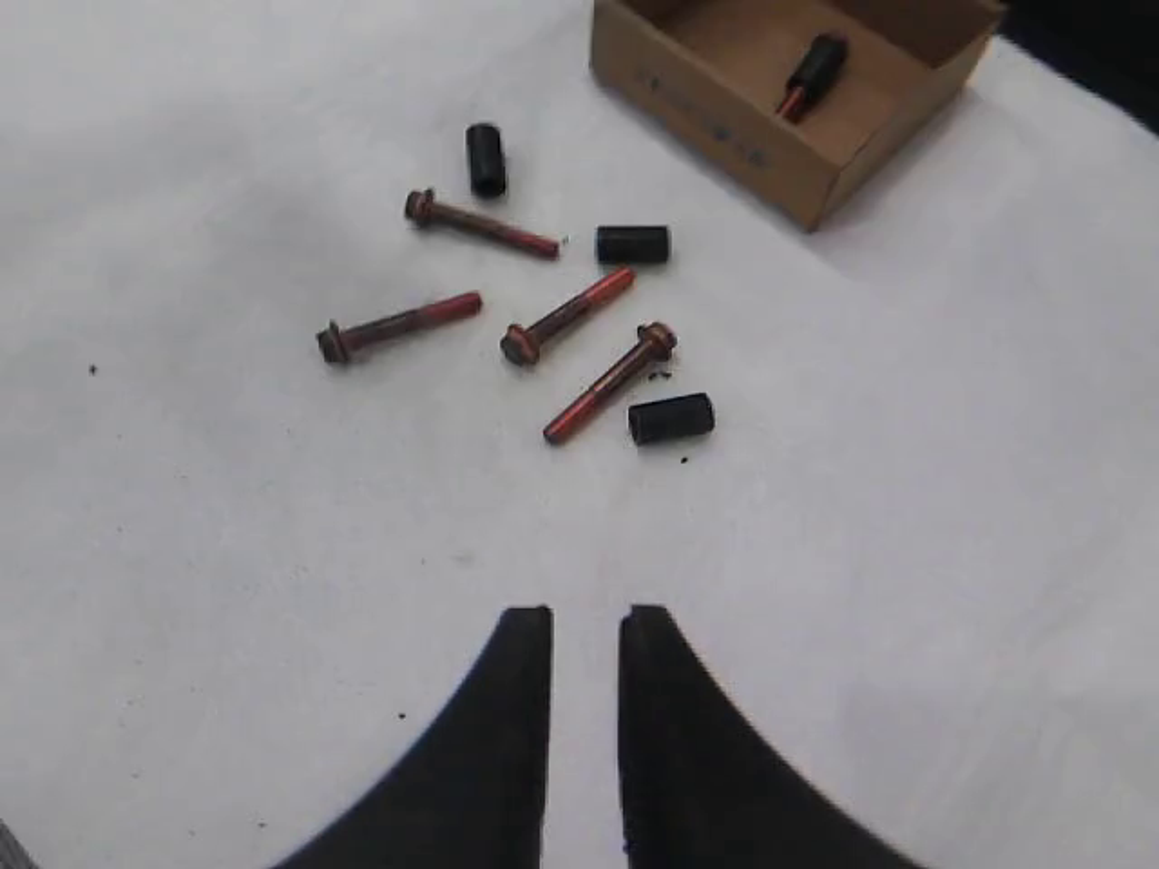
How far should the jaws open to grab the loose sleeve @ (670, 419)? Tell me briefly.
Somewhere near 0.7in.
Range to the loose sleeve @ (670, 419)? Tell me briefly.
Roughly 14.9in from the viewpoint.
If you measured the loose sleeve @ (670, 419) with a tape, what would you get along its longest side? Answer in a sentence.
It's 1.5in long.
